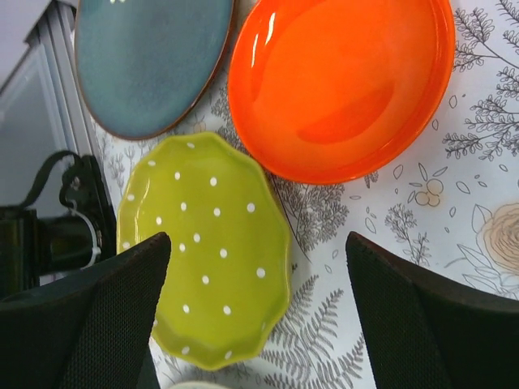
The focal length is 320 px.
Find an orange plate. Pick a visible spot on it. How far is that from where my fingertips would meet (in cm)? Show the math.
Where the fingertips would meet: at (256, 239), depth ≈ 14.9 cm
Orange plate: at (337, 81), depth ≈ 21.2 cm
Ahead = object depth − fingertip depth = 21.2 − 14.9 = 6.3 cm
Right of the fingertips ≈ 5.4 cm
Down from the fingertips ≈ -9.7 cm
Straight-line distance = √(ahead² + right² + down²) = √(6.3² + 5.4² + (-9.7)²) = 12.8 cm
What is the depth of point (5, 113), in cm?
51.4
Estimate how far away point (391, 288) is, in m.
0.097
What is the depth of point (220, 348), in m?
0.265
